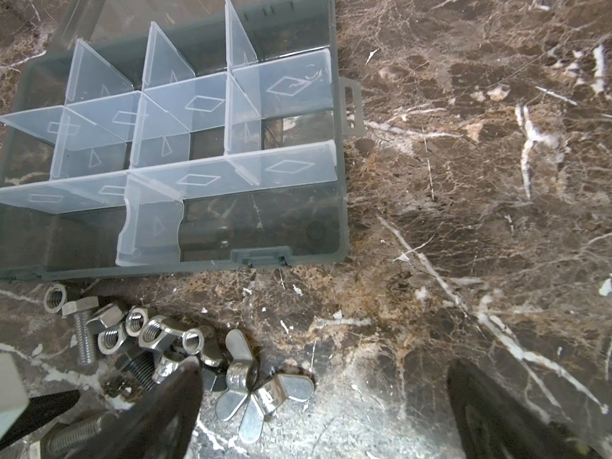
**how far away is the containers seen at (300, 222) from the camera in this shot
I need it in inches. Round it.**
8 inches, roughly.

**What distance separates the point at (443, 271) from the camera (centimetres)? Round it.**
About 18 centimetres.

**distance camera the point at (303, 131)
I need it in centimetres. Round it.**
Depth: 23 centimetres.

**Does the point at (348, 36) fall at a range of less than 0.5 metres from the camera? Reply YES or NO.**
YES

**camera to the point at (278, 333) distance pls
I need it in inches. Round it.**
Depth: 8 inches.

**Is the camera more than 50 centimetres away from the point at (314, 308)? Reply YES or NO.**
NO

